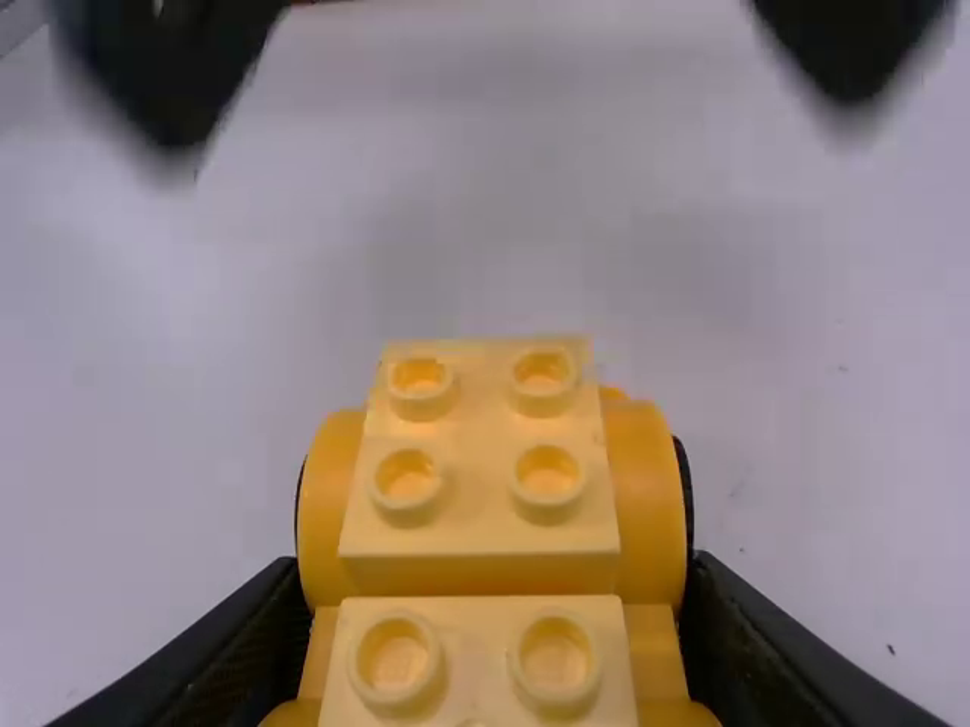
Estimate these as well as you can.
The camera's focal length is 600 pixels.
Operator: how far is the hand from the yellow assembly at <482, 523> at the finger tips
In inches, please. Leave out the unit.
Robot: 1.0
